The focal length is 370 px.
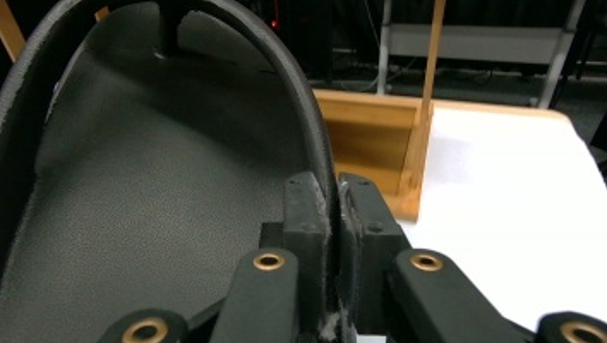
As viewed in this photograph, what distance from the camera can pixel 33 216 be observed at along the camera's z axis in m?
0.156

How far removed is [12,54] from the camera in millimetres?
403

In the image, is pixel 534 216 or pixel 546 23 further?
pixel 546 23

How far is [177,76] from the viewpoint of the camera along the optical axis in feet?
0.596

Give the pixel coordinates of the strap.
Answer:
(295, 83)

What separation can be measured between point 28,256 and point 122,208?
40mm

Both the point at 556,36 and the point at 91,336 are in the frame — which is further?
the point at 556,36

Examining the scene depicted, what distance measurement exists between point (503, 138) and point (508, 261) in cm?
19.1

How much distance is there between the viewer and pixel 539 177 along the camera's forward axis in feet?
1.176

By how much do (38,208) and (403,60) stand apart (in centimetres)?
221.6

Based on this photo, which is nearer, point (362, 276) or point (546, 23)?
point (362, 276)

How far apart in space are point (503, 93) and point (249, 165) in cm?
217.8

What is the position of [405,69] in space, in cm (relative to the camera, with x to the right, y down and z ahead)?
(58.3, -58.5, 216.3)

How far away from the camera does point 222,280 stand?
124mm

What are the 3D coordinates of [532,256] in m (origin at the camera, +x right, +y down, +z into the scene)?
(0.171, 0.064, 0.280)

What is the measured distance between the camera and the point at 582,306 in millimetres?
245

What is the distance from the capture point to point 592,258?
0.277m

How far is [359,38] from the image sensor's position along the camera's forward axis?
2223mm
